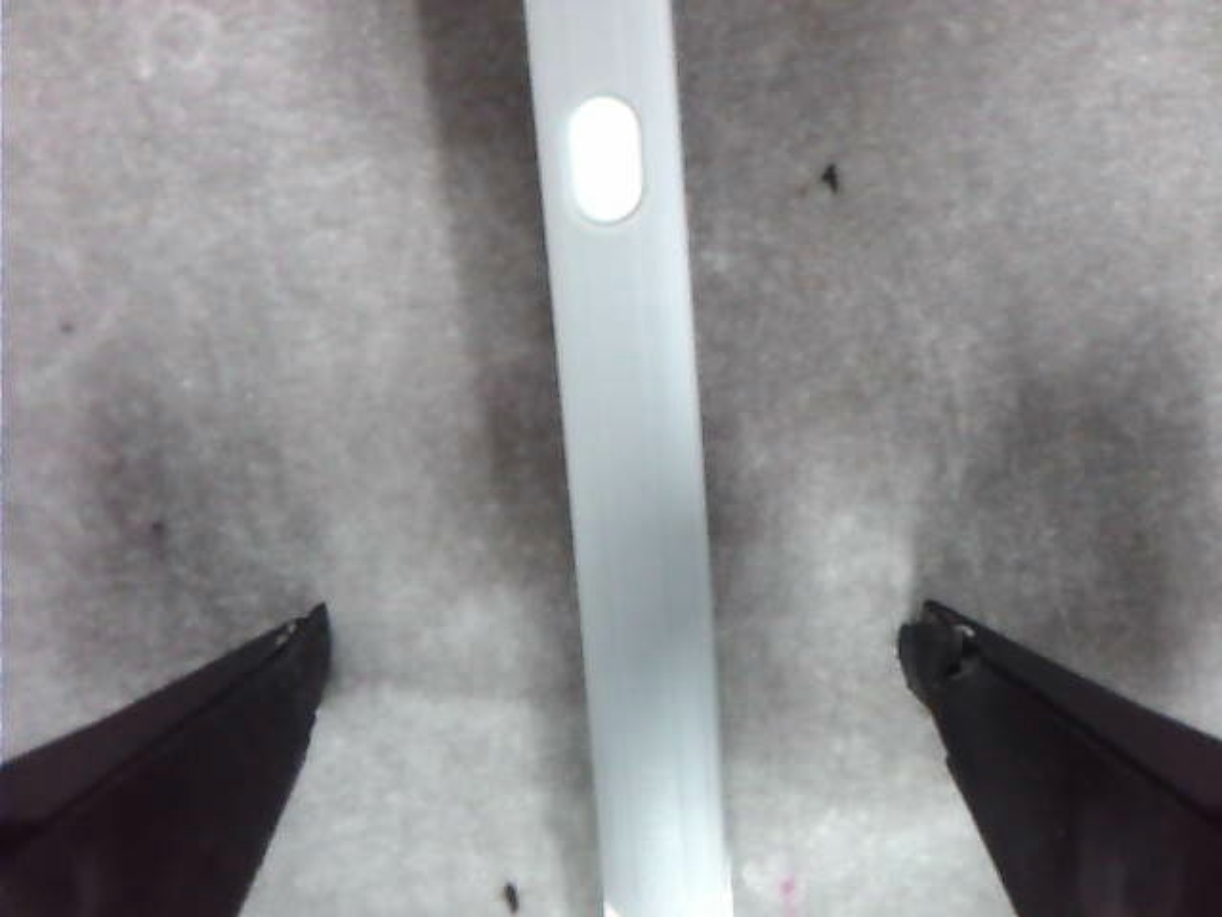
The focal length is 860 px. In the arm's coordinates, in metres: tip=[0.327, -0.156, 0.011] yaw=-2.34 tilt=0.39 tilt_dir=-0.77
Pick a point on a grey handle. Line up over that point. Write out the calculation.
Grey handle: pixel (631, 478)
Where the gripper would land: (625, 634)
Gap right in the image ≈ 0.001 m
Gap up in the image ≈ 0.023 m
Image right, in the arm's axes = (cos(yaw), sin(yaw)) = (cos(-2.34), sin(-2.34)) = (-0.696, -0.718)
Image up, in the arm's axes = (-sin(yaw), cos(yaw)) = (0.718, -0.696)
Move = gap right × image right + gap up × image up = 0.001 × (-0.696, -0.718) + 0.023 × (0.718, -0.696) = (0.016, -0.017) m
Goal = tip + move = (0.327, -0.156) + (0.016, -0.017) = (0.343, -0.173) m
Distance to move = √(0.016² + (-0.017)²) = 0.023 m
Lined up before the move (within 0.02 m)? 0.023 ≥ 0.02, so no
